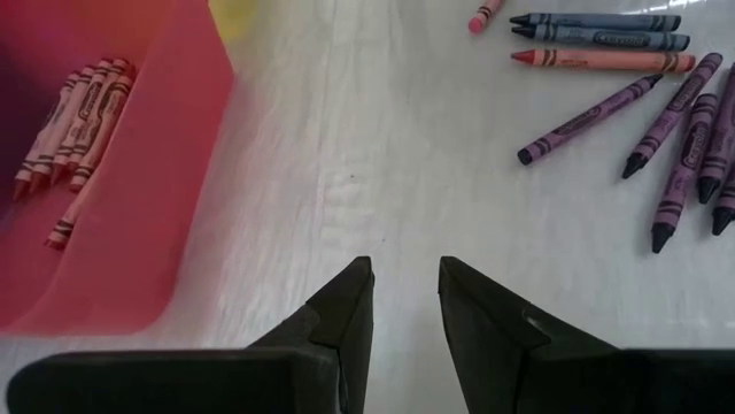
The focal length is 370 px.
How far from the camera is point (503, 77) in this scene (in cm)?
21.5

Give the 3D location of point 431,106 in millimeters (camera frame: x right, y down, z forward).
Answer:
(35, -60, 212)

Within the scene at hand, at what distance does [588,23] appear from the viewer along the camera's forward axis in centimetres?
21.6

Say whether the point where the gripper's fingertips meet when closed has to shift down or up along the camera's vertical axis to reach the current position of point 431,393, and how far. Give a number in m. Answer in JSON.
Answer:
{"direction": "down", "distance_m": 0.055}

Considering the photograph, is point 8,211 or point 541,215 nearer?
point 541,215

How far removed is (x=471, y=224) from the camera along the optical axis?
0.180 m

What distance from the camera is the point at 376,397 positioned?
152mm

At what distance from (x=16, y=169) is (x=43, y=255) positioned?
0.202 ft

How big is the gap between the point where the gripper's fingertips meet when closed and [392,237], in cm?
7.2

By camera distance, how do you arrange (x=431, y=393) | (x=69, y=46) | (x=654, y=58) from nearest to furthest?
(x=431, y=393) < (x=654, y=58) < (x=69, y=46)

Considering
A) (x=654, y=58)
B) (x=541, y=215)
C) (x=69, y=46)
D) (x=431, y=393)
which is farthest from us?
(x=69, y=46)

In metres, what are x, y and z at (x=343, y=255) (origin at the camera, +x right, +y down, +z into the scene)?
(-0.013, 0.021, 0.180)

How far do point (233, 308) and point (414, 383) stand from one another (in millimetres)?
88

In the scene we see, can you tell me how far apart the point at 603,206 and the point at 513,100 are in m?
0.074

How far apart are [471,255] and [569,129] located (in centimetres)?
8.4

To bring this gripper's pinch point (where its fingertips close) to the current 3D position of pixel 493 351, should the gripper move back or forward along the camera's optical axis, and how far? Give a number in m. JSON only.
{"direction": "back", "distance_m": 0.040}

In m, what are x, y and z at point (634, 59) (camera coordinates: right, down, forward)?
(0.143, -0.083, 0.200)

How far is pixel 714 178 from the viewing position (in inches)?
6.58

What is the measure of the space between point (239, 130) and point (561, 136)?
0.176 m

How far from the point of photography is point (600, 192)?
7.06 inches

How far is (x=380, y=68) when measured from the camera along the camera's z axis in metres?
0.229

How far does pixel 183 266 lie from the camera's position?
185 millimetres

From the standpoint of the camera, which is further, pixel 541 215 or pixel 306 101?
pixel 306 101

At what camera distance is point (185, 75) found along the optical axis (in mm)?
175

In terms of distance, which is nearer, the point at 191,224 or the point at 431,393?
the point at 431,393

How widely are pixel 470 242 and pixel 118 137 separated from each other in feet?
0.496

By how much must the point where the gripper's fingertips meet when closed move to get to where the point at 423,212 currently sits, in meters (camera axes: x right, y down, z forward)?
(0.016, -0.019, 0.076)
